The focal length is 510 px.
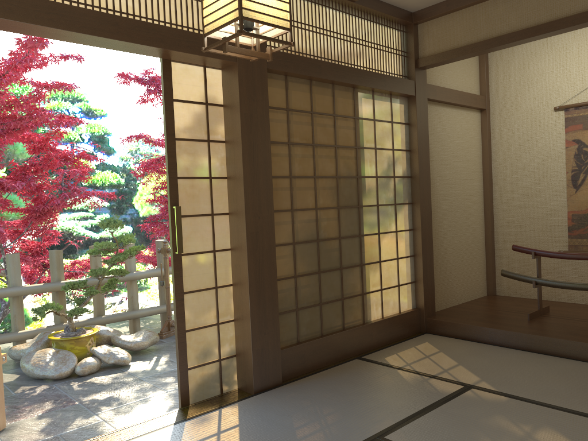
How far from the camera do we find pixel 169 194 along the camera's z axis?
3241 mm

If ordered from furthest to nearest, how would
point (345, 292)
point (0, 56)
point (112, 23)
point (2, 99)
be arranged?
point (0, 56) → point (2, 99) → point (345, 292) → point (112, 23)

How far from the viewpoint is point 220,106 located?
138 inches

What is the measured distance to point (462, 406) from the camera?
3.07 meters

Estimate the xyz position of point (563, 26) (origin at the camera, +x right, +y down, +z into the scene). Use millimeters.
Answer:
(2011, -1453, 3806)

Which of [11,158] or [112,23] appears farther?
[11,158]

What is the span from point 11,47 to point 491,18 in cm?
747

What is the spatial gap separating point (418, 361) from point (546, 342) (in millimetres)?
1027

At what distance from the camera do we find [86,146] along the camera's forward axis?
8943 millimetres

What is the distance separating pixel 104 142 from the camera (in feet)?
29.9

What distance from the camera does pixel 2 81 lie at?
14.7ft

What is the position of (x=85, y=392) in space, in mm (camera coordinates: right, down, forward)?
(-1607, 1327, 3931)

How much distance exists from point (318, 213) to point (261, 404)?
1.49 meters

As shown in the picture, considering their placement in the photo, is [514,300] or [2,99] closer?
[2,99]

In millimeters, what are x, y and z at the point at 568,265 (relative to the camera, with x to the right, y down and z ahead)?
(2795, 460, 5191)

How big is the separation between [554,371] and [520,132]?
282cm

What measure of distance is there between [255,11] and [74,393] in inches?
134

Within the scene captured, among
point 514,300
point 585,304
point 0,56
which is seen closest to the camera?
point 585,304

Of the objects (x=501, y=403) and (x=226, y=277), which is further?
(x=226, y=277)

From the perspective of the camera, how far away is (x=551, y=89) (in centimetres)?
521

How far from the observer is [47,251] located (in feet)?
20.0

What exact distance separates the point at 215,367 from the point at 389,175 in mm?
2289

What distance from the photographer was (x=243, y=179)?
340 cm
